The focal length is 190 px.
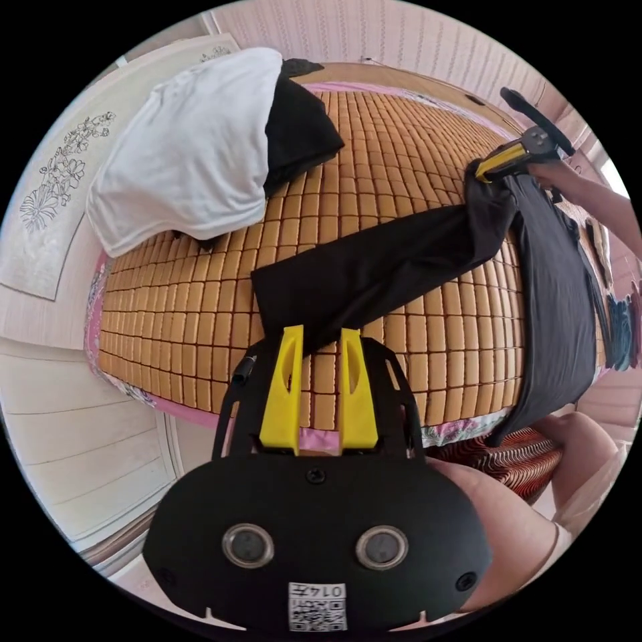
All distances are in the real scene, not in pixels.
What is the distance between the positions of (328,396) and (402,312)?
141 mm

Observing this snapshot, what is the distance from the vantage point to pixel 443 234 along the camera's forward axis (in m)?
0.233

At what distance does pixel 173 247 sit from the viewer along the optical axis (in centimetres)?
26.8

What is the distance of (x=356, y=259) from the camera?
235 mm

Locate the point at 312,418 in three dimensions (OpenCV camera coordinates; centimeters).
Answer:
(-1.4, 11.3, 21.7)

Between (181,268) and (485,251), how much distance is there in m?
0.512

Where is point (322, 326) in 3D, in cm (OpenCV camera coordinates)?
(-0.2, 0.0, 22.8)

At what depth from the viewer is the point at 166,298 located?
0.844 ft

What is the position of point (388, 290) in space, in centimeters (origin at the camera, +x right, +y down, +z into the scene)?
(8.1, -4.6, 22.7)

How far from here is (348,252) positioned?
0.237m

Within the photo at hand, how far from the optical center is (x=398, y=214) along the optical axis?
0.247 meters

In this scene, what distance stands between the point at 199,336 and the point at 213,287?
0.076m

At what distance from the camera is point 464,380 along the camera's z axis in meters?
0.213

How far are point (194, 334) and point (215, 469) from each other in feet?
0.845

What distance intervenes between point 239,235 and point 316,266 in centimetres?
14.3

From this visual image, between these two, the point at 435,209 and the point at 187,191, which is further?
the point at 435,209

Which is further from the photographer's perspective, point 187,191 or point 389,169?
point 389,169

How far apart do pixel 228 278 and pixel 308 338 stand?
5.91 inches

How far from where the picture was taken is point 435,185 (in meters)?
0.255

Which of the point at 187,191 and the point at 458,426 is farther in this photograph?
the point at 458,426

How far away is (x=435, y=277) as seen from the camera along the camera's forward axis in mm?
227
